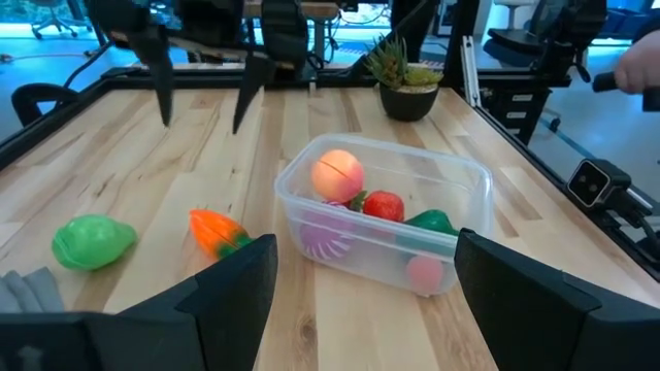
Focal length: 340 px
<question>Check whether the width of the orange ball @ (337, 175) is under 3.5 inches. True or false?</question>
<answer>True</answer>
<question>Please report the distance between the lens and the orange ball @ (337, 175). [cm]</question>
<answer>About 31.2 centimetres from the camera.</answer>
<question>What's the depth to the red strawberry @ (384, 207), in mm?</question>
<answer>326 millimetres or so.</answer>
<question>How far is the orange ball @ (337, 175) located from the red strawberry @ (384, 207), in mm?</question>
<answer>About 56 millimetres, straight-line.</answer>
